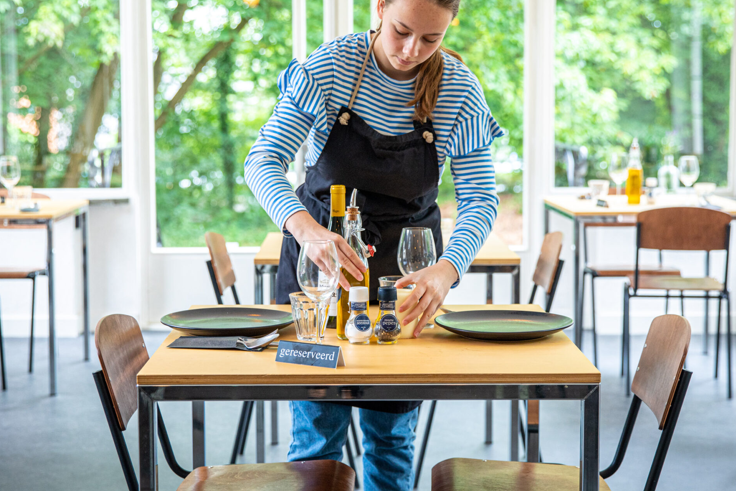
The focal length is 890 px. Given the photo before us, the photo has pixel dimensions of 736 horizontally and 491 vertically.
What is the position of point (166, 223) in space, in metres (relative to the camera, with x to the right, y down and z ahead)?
(-1.17, -0.13, 5.16)

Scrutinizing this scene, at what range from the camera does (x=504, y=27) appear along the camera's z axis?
4995 millimetres

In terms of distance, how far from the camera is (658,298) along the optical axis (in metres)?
4.76

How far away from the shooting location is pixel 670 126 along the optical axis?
16.6 ft

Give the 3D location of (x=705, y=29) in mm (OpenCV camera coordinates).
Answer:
(1908, -1218, 4975)

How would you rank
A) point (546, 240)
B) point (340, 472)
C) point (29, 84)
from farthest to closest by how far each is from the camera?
point (29, 84) > point (546, 240) > point (340, 472)

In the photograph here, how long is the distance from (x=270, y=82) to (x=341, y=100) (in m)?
3.28

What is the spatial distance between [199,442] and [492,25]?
3641 mm

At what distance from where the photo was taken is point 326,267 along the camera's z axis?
5.17 ft

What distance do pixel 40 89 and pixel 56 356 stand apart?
1500 mm

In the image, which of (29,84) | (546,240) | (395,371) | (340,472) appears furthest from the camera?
(29,84)

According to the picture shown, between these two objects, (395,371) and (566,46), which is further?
(566,46)

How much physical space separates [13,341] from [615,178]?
3327 mm

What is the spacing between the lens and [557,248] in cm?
301

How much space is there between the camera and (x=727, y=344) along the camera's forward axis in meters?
4.13

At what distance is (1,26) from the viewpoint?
4857 millimetres

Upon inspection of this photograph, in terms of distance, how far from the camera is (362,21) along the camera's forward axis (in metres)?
5.02

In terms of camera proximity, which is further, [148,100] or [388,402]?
[148,100]

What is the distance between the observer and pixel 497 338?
1644 millimetres

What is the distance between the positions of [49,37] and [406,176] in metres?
3.67

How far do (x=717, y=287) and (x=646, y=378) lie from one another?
232cm

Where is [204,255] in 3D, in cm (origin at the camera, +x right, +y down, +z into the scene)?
(-94, 6, 514)

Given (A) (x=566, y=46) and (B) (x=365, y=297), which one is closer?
(B) (x=365, y=297)
